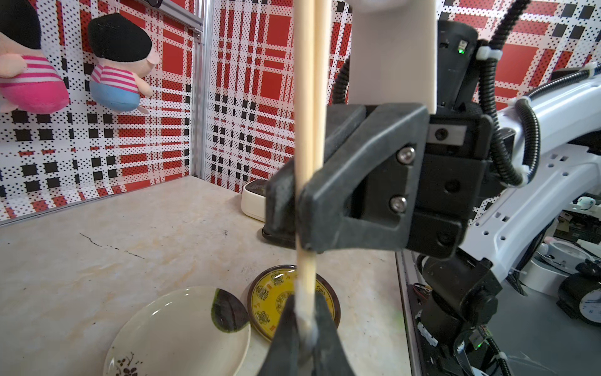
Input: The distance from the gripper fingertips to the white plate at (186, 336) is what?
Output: About 0.27 meters.
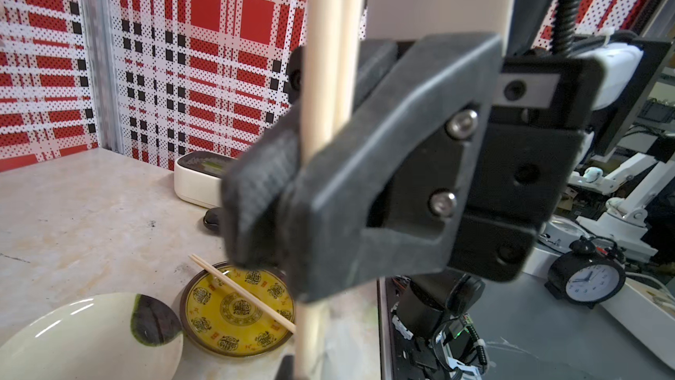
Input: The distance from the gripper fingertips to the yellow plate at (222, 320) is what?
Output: About 0.26 meters.
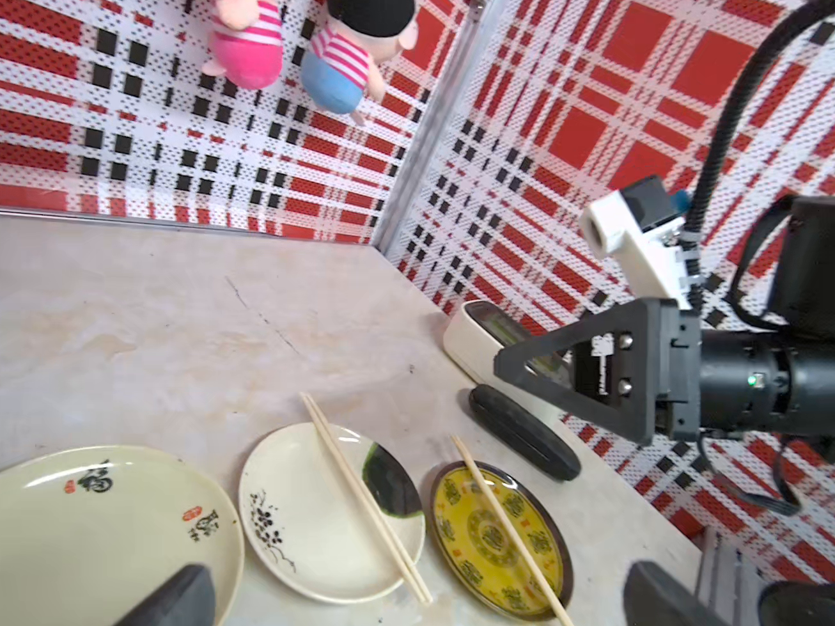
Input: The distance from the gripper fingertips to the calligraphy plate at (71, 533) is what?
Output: About 0.26 meters.
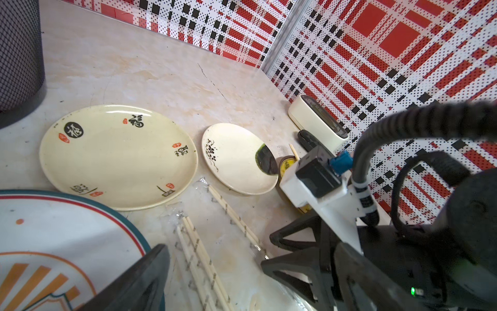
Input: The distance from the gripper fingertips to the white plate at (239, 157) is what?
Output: About 0.23 meters.
